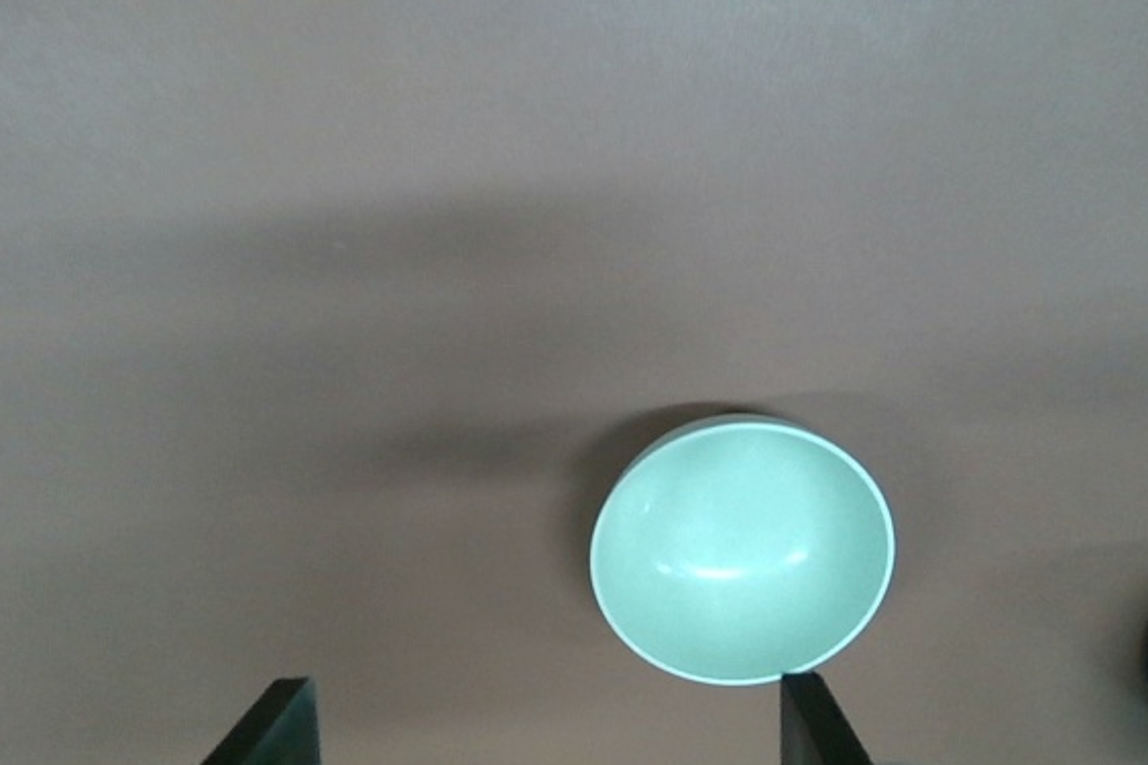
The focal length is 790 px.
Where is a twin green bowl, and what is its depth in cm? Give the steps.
Pixel: (741, 552)
Edge pixels: (613, 488), (869, 616)
Span in pixels = sqrt((869 - 613)^2 + (616 - 488)^2) = 286 px
Physical span ≈ 13.2 cm
Distance from the camera = focal length * physical span / span in pixels = 790 * 13.2 / 286 = 36.5 cm
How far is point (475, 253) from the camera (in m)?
0.35
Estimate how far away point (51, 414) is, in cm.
38.3
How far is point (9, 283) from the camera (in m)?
0.36
